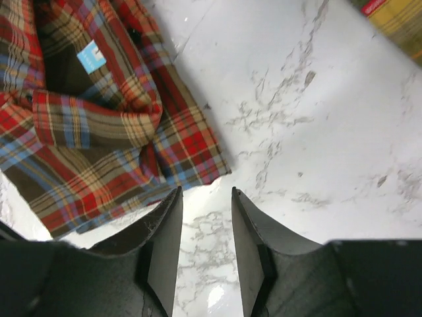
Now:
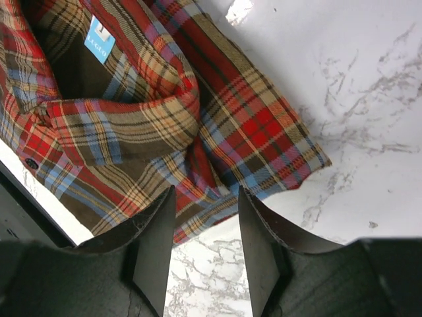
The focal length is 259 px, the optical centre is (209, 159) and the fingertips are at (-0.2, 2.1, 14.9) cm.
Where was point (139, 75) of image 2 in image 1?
[119, 91]
